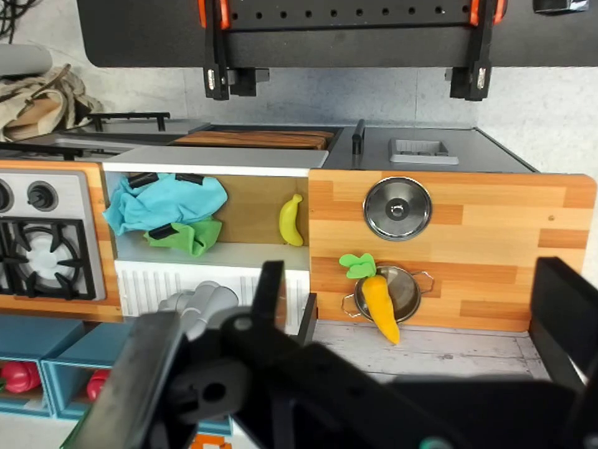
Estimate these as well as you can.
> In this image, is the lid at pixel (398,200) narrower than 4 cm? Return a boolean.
false
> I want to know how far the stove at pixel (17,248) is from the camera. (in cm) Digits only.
74.5
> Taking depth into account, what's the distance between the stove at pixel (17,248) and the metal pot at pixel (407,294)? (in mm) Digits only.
631
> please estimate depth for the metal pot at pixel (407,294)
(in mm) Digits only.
681
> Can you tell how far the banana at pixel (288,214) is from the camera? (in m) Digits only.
0.754
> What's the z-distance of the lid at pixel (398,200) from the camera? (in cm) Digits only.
64.4
